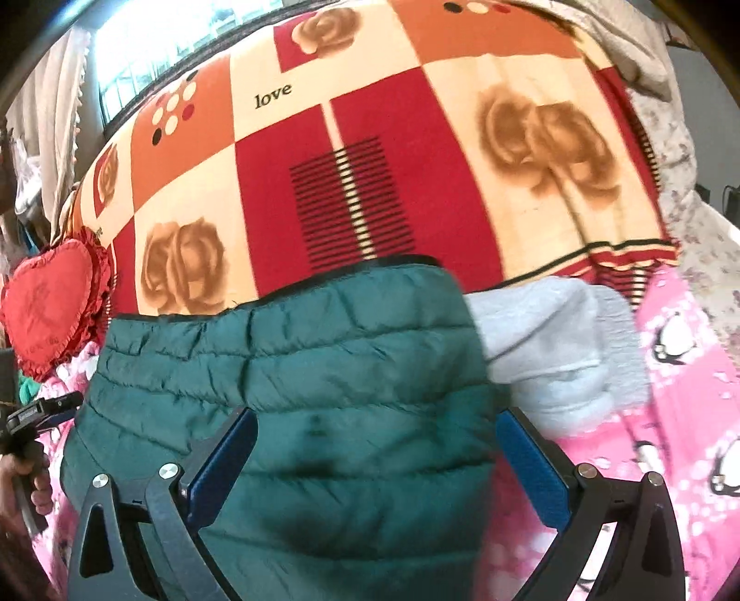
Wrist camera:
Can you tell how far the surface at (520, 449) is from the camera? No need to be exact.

0.09 meters.

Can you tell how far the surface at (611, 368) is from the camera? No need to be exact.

0.18 meters.

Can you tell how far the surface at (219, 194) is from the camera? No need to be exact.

0.31 meters.

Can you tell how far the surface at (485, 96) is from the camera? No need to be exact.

0.23 meters.

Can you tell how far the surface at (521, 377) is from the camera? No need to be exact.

0.22 meters.

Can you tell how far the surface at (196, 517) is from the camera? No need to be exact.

0.06 meters.

